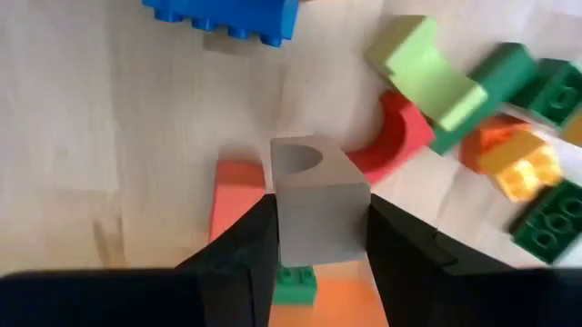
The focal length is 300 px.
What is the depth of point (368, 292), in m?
0.245
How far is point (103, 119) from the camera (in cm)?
16.9
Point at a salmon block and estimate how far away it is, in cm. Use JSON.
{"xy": [237, 194], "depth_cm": 17.0}
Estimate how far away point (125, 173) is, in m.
0.186
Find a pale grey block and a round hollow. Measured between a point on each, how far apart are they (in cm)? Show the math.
Pale grey block: at (318, 209), depth ≈ 9.1 cm
Round hollow: at (300, 158), depth ≈ 14.0 cm
Offset across the image ≈ 1.7 cm
Depth offset = 14.0 - 9.1 = 4.9 cm
Distance = √(offset across the image² + depth offset²) = √(1.7² + 4.9²) = 5.2 cm
